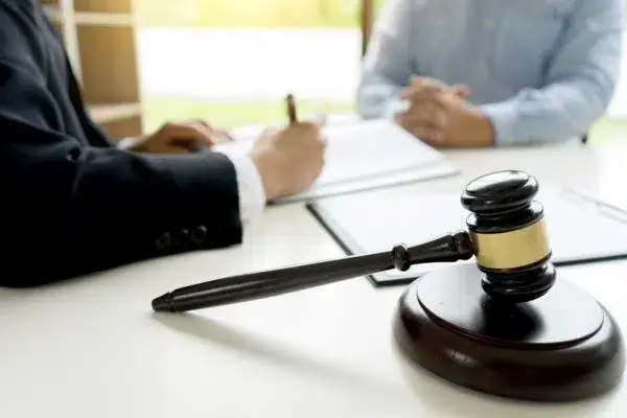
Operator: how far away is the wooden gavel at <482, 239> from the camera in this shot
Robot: 51.5 cm
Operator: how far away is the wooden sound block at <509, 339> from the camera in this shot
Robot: 49.5 cm
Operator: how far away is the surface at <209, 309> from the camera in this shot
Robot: 59.7 cm
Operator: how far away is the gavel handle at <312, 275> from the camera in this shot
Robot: 55.6 cm
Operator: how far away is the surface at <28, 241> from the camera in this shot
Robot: 65.1 cm
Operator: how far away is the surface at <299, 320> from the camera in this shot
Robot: 58.2 cm
